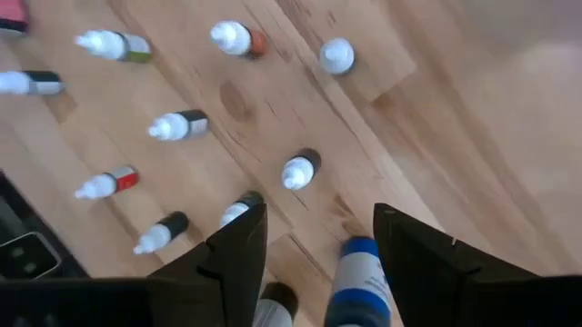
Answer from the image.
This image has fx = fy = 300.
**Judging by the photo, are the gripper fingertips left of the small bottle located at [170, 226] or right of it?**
Right.

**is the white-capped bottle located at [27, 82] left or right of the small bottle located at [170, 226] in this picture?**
Left.

